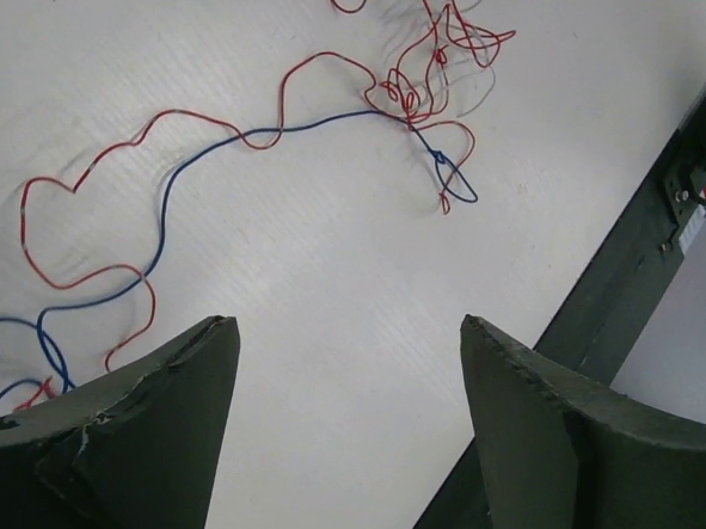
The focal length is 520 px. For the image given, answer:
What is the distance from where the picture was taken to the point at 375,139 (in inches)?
12.19

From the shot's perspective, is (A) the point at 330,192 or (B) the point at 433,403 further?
(B) the point at 433,403

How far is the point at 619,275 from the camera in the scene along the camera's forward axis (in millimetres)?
488

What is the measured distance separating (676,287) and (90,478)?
0.63 m

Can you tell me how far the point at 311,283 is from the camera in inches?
11.85

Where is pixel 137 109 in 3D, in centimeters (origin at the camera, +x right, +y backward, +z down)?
(-9.8, -23.5, -7.1)

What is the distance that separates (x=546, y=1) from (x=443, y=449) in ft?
1.11

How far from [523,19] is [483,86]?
2.44 inches

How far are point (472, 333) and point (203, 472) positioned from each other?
0.244ft

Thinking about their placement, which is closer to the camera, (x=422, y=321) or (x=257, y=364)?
(x=257, y=364)

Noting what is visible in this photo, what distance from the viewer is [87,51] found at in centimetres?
22.0

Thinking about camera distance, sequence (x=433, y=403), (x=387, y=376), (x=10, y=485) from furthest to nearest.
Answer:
(x=433, y=403), (x=387, y=376), (x=10, y=485)

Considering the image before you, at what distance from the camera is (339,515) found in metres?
0.34

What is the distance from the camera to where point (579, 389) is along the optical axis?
91 millimetres

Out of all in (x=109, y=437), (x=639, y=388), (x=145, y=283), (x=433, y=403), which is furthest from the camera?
(x=639, y=388)

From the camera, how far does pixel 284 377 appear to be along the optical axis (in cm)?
30.1

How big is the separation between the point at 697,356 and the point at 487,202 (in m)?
0.43

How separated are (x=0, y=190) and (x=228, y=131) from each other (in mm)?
102

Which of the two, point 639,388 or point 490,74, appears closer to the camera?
point 490,74

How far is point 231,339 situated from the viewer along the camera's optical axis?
0.14 m

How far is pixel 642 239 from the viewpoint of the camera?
1.644 ft

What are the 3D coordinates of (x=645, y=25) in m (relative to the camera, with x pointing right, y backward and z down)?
(0.255, -0.447, -0.208)

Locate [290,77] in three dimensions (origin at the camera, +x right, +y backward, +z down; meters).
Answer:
(-0.033, -0.274, -0.099)
